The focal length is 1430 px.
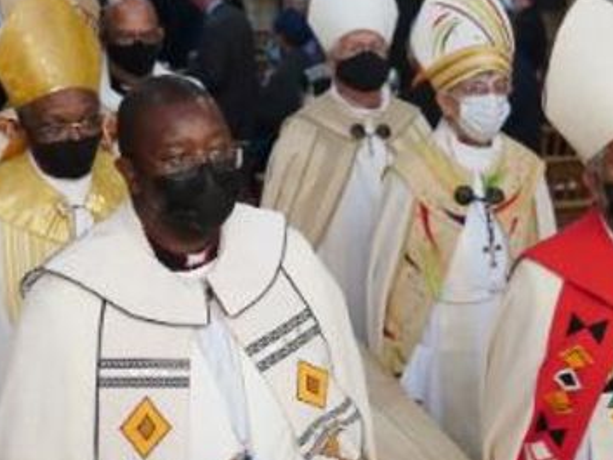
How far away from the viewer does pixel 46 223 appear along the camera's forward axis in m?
3.83

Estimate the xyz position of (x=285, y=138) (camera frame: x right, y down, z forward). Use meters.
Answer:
(-0.08, -0.35, 5.59)

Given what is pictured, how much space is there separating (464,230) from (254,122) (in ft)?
16.5

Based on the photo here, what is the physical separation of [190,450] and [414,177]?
2100 mm

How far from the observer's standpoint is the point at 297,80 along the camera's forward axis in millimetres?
9566

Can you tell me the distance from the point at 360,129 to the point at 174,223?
8.96 feet

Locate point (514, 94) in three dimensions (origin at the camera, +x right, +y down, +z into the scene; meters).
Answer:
(1.20, -0.78, 8.18)

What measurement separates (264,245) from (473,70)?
6.30 ft

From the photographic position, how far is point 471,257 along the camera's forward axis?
4.63 metres

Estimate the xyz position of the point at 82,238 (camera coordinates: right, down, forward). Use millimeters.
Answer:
(-427, 18, 2820)

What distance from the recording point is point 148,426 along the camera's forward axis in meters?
2.72

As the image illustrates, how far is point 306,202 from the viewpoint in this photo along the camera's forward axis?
541 cm

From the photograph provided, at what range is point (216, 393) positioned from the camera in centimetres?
278

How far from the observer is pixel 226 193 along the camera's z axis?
2709 mm

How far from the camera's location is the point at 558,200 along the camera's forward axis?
7.11 meters

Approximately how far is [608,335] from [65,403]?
46.2 inches

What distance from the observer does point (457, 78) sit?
4652 mm
